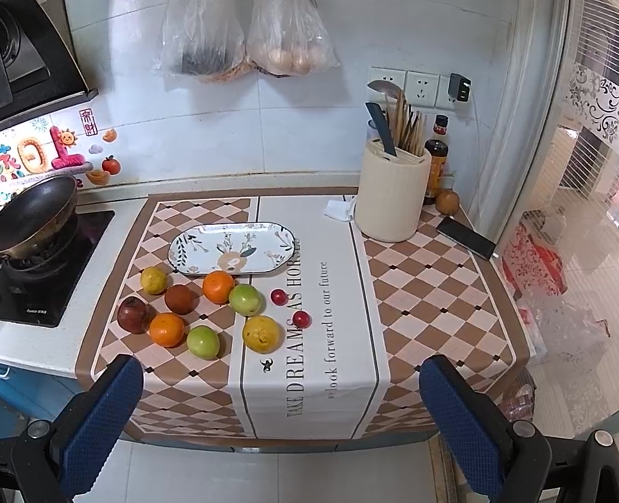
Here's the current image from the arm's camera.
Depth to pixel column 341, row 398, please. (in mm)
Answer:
540 mm.
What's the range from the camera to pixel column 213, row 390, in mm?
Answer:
506 mm.
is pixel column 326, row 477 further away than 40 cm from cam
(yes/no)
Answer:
Yes.
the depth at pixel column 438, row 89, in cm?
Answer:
72.5 cm.
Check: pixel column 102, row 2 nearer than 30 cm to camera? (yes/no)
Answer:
No.
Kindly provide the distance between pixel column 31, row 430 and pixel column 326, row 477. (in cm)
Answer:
124.0 cm.
